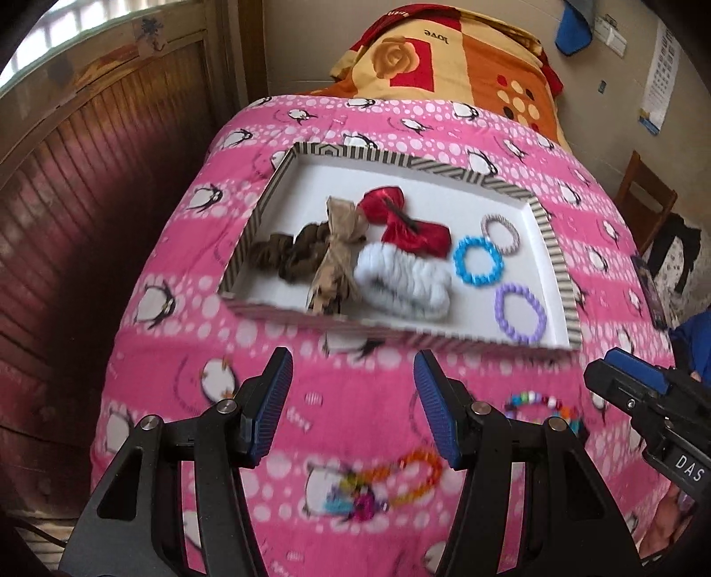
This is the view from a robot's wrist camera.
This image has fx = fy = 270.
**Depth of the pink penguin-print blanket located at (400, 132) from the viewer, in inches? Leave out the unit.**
14.7

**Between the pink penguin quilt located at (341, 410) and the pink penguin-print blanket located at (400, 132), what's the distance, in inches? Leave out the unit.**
15.4

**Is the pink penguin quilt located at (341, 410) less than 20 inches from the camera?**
Yep.

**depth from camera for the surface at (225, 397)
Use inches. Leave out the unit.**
7.3

